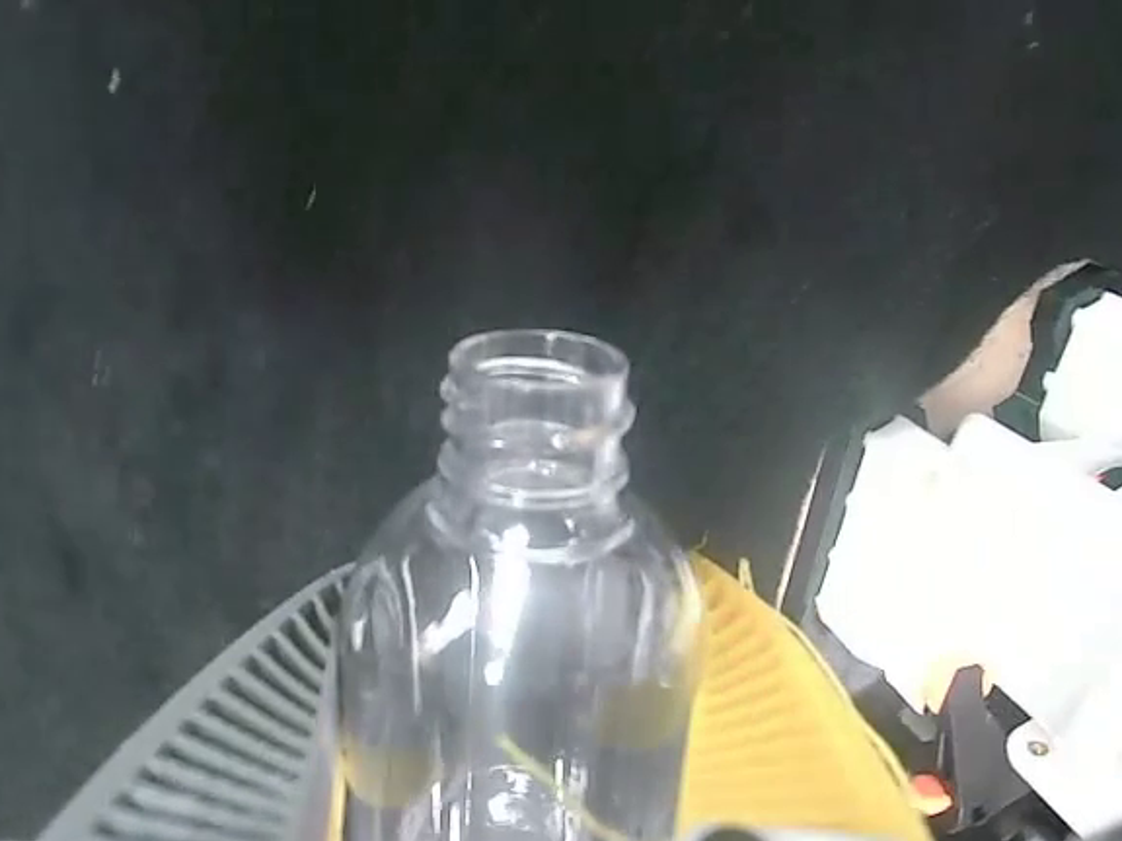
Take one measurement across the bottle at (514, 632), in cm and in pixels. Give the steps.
Physical size: about 4.3 cm
Opposite edges: (341, 632), (698, 632)
Size in the image = 698 - 341 = 357 px
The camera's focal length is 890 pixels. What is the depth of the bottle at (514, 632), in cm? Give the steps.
Distance from the camera = focal length * physical size / size in the image = 890 * 4.3 / 357 = 10.7 cm
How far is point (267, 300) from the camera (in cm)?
14.7
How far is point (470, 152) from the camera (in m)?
0.145
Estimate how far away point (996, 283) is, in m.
0.178
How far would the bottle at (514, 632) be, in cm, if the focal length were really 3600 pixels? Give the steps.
Distance from the camera = focal length * physical size / size in the image = 3600 * 4.3 / 357 = 43.4 cm
